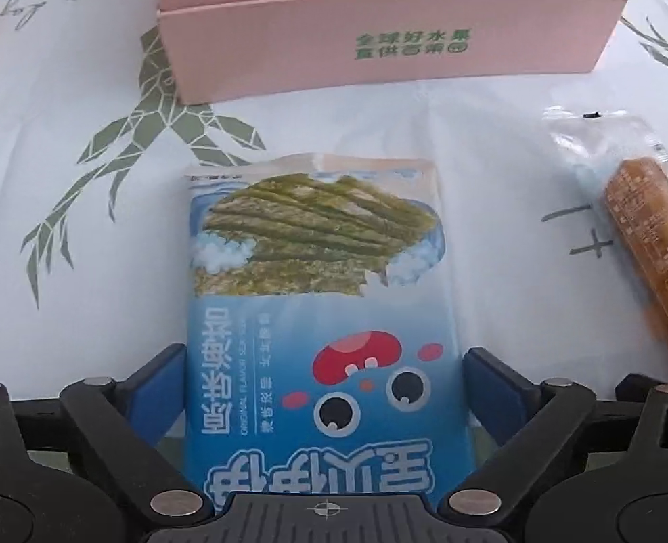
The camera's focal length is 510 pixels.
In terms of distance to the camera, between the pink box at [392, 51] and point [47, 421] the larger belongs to the pink box at [392, 51].
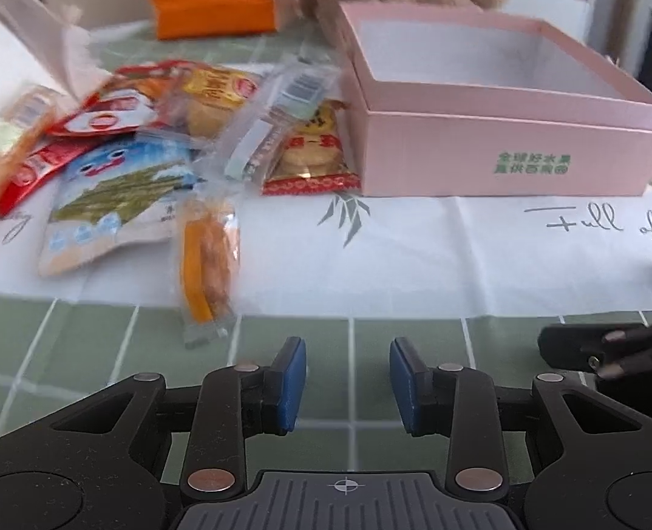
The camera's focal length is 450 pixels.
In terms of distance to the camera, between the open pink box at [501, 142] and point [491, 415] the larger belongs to the open pink box at [501, 142].
